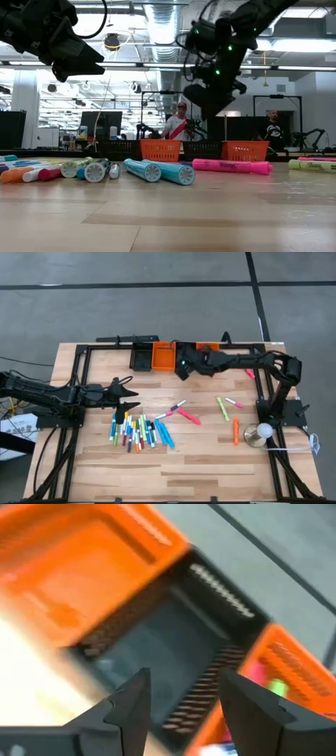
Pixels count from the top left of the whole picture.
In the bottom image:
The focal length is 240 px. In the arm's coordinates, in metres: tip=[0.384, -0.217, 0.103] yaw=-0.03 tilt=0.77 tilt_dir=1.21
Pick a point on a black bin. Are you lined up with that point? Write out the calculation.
Black bin: at (169, 660)
Going straight down, the gripper lands at: (136, 697)
Error right in the picture ~ 0.032 m
Error up in the picture ~ 0.037 m
Picture right, in the arm's axes = (cos(yaw), sin(yaw)) = (cos(-0.03), sin(-0.03)) = (1.000, -0.030)
Picture up, in the arm's axes = (-sin(yaw), cos(yaw)) = (0.030, 1.000)
Move = error right * picture right + error up * picture up = 0.032 * (1.000, -0.030) + 0.037 * (0.030, 1.000) = (0.033, 0.036) m
New position = tip + move = (0.384, -0.217) + (0.033, 0.036) = (0.417, -0.181) m
Length of the move = sqrt(0.033**2 + 0.036**2) = 0.049 m
Lined up (within 0.02 m)? 0.049 >= 0.02, so no
